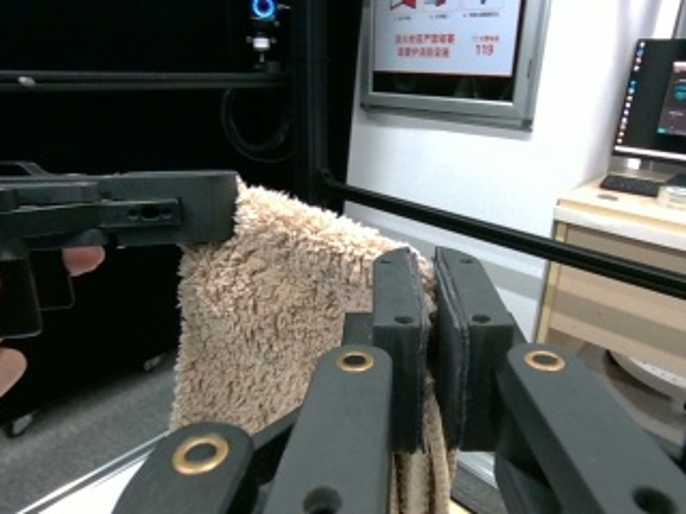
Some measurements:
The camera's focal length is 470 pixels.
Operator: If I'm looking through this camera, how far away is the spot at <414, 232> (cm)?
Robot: Depth: 163.0 cm.
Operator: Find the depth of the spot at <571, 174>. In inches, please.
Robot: Its depth is about 49.2 in.
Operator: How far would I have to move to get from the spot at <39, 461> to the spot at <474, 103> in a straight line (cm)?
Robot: 159.9 cm or so.
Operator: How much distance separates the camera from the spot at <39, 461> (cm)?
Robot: About 137.3 cm.
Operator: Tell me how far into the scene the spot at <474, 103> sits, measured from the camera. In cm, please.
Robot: The depth is 131.6 cm.
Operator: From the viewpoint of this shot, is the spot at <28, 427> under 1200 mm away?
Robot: no
